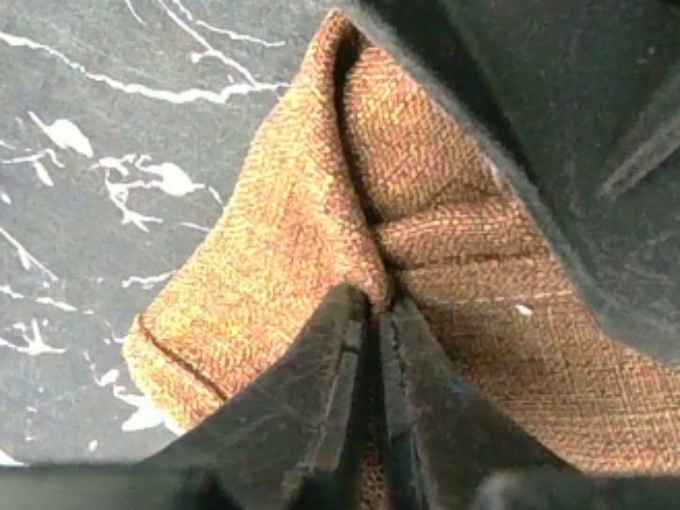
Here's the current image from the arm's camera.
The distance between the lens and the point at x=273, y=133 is 6 inches.
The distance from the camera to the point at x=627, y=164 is 4 inches.
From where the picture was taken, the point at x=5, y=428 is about 8 inches away.
